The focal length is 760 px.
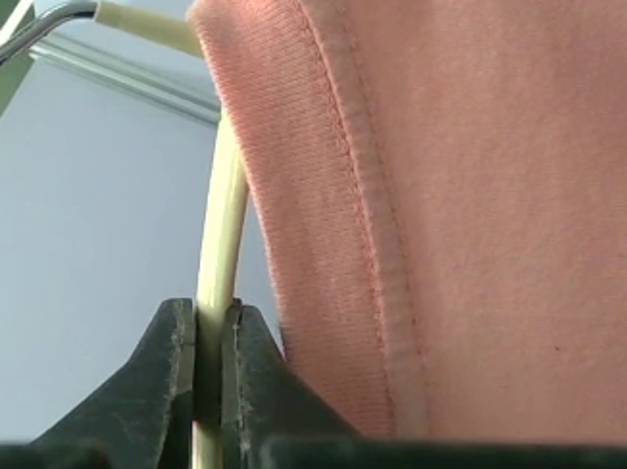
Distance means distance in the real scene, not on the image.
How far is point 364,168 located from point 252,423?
2.56 inches

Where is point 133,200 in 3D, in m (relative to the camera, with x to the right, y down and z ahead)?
(-0.232, -0.043, 0.954)

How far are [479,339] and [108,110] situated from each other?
90.8cm

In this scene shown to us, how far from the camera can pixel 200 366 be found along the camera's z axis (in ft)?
0.42

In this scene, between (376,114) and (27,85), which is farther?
(27,85)

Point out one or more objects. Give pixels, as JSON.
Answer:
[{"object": "hanger", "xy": [224, 193]}]

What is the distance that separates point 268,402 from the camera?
0.305 ft

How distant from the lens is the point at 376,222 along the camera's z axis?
14.1cm

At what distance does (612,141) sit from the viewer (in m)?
0.17

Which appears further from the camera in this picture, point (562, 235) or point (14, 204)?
point (14, 204)

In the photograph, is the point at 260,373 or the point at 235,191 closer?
the point at 260,373

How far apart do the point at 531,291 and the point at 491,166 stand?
0.087 feet

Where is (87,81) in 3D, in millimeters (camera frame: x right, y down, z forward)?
(-306, -207, 994)

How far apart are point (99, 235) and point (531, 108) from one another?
0.83 m

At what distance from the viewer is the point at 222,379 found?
12.8cm

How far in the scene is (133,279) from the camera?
36.22 inches

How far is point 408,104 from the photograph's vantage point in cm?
14.9

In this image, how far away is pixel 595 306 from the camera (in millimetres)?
163
